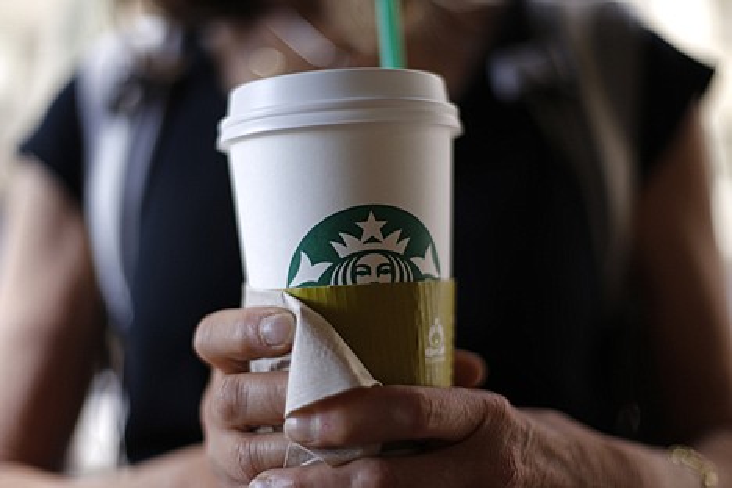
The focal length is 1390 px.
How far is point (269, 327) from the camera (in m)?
0.507
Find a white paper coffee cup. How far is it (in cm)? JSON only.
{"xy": [341, 175], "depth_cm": 52.3}
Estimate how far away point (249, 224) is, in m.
0.548
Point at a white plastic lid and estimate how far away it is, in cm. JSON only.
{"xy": [335, 102], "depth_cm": 51.9}
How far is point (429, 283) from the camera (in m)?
0.529
